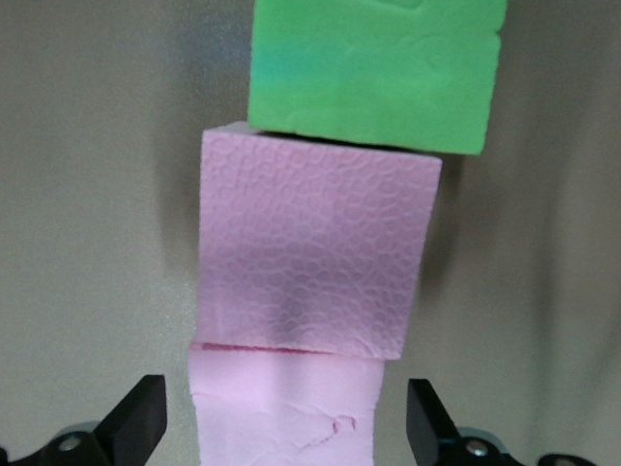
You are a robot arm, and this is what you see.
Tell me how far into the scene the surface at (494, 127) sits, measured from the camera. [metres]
Somewhere near 0.159 m.
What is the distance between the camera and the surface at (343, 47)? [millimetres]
Approximately 96 mm.
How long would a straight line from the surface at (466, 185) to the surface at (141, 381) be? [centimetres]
The distance is about 14.3 cm.
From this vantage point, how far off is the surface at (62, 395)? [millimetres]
191 mm or so.
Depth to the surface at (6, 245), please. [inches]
6.7 in or so.
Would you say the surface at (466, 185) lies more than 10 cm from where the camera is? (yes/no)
Yes.
